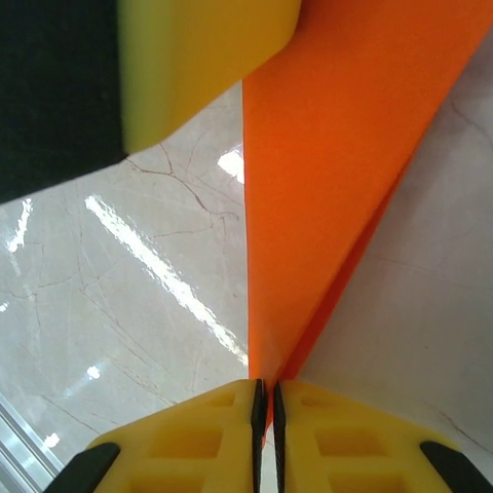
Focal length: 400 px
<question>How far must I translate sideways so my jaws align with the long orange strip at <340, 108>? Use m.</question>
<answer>right 0.012</answer>
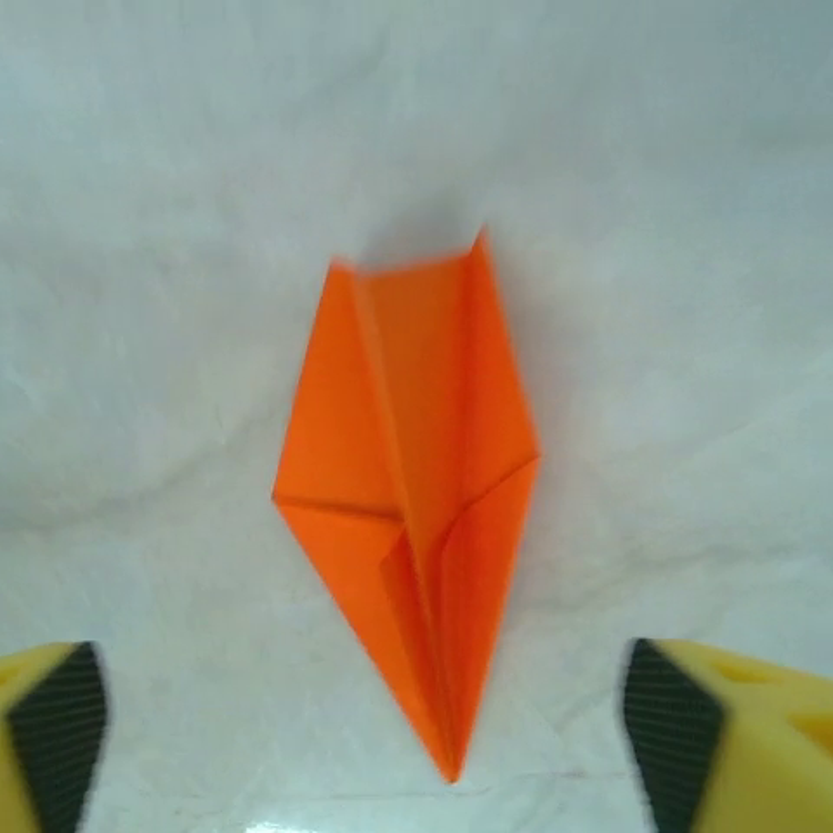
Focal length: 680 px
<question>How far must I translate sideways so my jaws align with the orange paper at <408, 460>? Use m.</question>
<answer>right 0.019</answer>
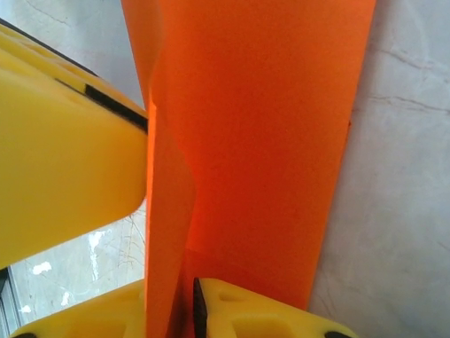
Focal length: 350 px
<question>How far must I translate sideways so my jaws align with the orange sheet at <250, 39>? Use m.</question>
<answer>right 0.017</answer>
